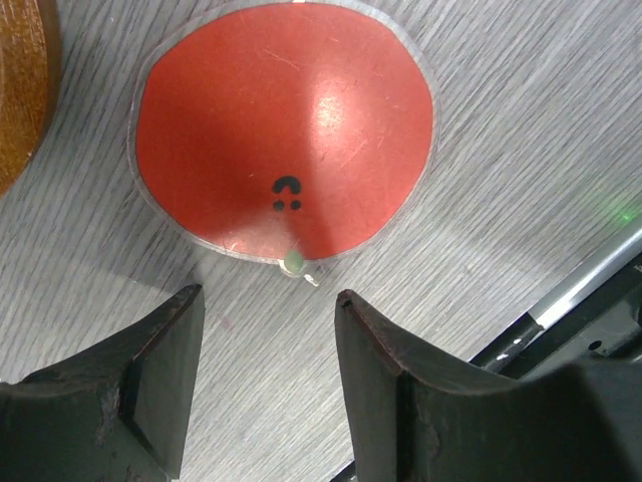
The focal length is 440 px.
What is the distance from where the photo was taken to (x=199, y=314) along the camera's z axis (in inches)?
5.48

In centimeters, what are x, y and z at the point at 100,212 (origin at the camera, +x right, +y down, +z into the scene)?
(-6.5, -0.8, 12.1)

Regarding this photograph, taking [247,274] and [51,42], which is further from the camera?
[247,274]

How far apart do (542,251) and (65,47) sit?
17.2 cm

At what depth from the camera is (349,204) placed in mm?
140

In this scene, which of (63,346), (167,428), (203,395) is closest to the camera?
(167,428)

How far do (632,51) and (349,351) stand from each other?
0.395ft

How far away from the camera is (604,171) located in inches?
6.27

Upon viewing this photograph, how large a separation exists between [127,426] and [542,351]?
0.188m

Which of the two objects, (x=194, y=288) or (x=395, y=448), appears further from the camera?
(x=194, y=288)

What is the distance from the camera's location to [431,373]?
8.0 cm

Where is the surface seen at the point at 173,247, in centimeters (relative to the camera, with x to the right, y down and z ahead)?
(-4.7, 0.2, 13.4)

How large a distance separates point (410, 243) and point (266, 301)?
55 millimetres

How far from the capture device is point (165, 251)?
134 mm

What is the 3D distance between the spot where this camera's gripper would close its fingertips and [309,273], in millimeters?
17

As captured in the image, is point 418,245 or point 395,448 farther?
point 418,245

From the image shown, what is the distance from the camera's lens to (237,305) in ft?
0.504

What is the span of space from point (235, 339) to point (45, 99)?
104mm

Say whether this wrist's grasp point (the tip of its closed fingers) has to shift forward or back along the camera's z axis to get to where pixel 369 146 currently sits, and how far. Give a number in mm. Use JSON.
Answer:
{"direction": "back", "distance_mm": 18}

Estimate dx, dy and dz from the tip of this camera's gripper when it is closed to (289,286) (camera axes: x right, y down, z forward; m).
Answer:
(0.007, -0.004, 0.007)

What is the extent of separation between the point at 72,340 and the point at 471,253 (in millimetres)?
148

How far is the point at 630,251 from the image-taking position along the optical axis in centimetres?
18.7

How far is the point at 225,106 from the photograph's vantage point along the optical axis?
0.113m

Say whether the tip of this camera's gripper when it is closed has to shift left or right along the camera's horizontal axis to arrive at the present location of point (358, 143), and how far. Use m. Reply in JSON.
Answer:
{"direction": "right", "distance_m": 0.029}

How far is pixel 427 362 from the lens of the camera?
0.087 meters

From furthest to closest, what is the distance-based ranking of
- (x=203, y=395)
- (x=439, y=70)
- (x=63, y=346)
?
(x=203, y=395) > (x=63, y=346) > (x=439, y=70)

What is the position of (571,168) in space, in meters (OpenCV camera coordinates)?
(0.084, -0.025, 0.155)
